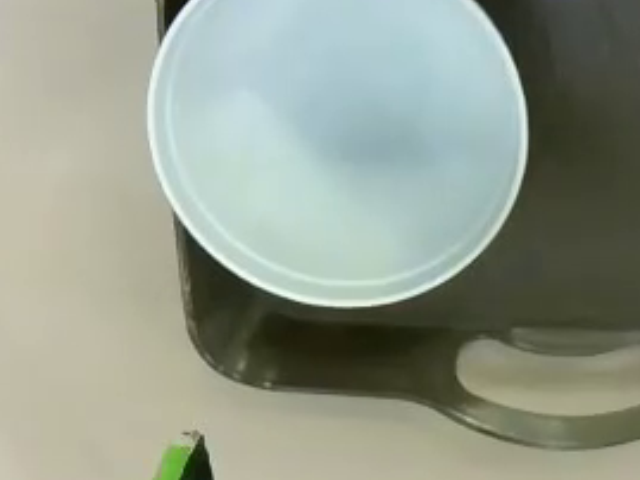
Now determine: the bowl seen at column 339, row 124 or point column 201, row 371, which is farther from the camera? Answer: point column 201, row 371
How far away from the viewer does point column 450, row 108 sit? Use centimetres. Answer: 29.4
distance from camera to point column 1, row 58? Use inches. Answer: 12.5
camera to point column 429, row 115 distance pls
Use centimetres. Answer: 29.6
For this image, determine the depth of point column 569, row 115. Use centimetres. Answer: 29.4
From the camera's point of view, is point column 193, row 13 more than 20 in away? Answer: no
